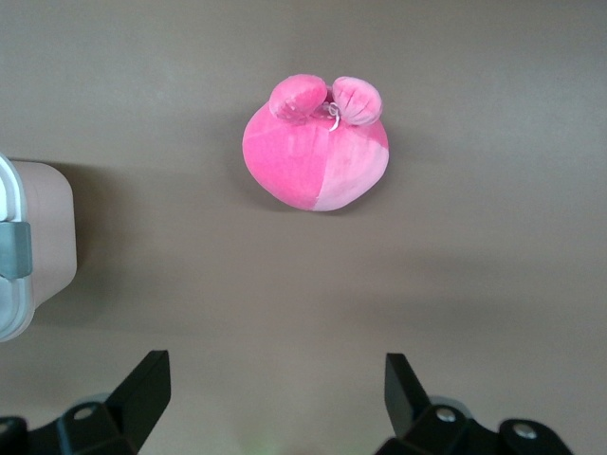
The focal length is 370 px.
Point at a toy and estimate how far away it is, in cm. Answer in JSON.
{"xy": [317, 143], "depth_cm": 40.1}
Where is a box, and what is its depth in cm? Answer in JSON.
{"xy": [33, 251], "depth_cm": 44.4}
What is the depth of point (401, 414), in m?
0.127
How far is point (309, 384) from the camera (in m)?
0.614
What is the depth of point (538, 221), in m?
0.558
